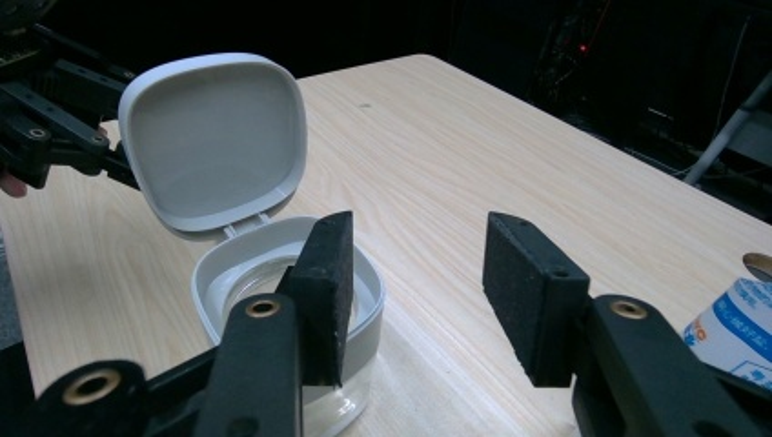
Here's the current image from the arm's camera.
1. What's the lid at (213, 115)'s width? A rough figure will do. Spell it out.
seventy-four millimetres
